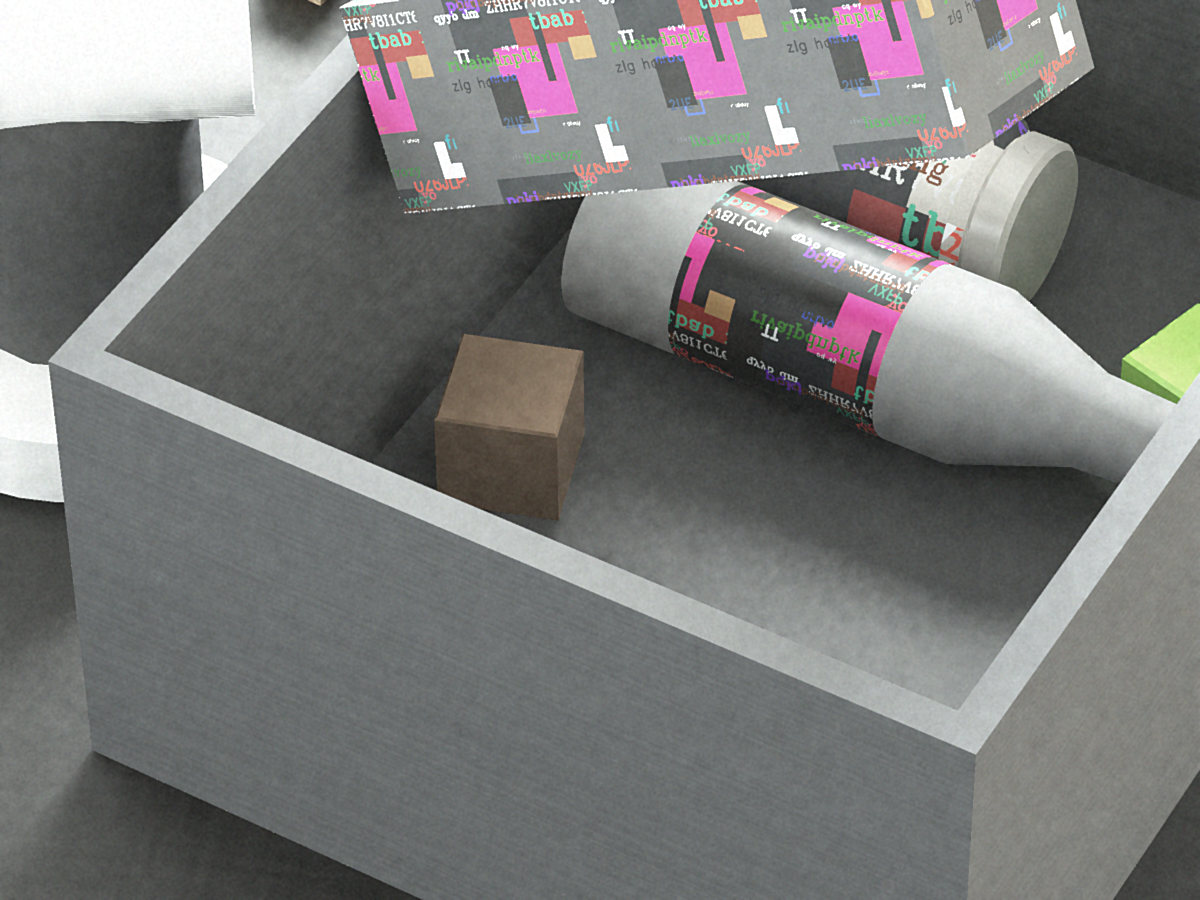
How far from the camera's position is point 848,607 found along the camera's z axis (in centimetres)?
175.3

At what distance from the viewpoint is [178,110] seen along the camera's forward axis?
1703mm

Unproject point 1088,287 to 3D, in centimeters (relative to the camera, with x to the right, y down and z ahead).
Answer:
(16.3, -5.4, 185.3)

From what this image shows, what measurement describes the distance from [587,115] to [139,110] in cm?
15.1

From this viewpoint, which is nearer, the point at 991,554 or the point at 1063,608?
the point at 1063,608

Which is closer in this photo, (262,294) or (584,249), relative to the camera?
(262,294)

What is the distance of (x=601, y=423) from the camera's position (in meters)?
1.81

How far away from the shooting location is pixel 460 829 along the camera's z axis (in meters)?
1.64

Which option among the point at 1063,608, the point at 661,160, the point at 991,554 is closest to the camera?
the point at 1063,608

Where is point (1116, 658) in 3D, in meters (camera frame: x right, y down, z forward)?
(0.147, 0.059, 1.579)

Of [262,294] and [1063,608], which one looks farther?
[262,294]

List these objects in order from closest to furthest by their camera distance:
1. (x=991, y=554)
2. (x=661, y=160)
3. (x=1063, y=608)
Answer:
(x=1063, y=608), (x=661, y=160), (x=991, y=554)

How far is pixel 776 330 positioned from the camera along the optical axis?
177.7 cm

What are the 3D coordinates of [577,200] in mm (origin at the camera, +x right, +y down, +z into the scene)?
(-8, -84, 1872)

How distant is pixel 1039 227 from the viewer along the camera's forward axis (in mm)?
1822

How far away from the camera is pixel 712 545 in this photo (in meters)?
1.77

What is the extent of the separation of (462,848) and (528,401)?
177 mm

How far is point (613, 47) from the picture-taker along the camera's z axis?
5.313 ft

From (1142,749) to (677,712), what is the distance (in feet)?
0.55

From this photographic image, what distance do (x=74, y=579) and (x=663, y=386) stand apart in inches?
9.70

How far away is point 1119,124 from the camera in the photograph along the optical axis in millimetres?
1877

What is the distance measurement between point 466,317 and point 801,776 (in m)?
0.33

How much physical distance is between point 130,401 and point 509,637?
0.13 meters
